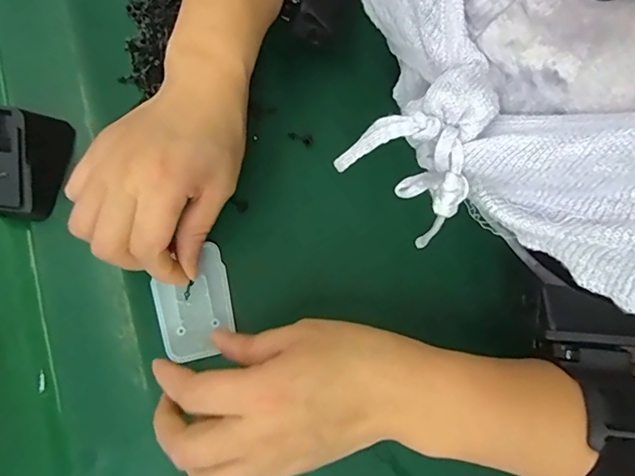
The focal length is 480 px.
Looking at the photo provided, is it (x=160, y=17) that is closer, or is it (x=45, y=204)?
(x=45, y=204)

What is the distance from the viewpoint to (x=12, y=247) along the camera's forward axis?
0.294m

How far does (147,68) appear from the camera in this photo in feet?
1.072

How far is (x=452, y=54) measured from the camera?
19.1 centimetres

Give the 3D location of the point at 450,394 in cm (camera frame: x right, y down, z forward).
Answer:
(6.1, 7.2, 22.4)

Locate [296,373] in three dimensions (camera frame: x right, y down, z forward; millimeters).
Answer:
(-10, 63, 222)

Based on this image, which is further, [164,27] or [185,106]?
[164,27]

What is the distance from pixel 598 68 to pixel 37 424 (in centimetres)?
32.8

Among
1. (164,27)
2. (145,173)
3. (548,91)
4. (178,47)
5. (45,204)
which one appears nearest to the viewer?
(548,91)

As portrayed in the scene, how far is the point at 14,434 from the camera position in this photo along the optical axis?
0.902 ft

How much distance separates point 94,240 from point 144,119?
0.231ft

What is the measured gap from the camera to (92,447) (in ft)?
0.882

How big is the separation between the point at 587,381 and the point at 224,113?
0.746ft

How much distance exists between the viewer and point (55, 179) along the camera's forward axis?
0.987 feet

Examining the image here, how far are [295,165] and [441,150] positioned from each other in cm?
15.5

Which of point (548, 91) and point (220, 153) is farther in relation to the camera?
point (220, 153)

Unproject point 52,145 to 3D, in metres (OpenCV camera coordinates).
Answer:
(-0.171, -0.060, 0.300)

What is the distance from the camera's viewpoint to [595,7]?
0.524ft

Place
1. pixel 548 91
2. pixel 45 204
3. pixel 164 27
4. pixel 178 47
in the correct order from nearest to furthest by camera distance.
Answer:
pixel 548 91 < pixel 178 47 < pixel 45 204 < pixel 164 27

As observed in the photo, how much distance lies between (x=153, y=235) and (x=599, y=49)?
0.204 meters

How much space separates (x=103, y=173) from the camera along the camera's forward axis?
24.8cm

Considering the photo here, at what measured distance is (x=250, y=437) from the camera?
221 mm

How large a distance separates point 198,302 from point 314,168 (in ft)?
0.390
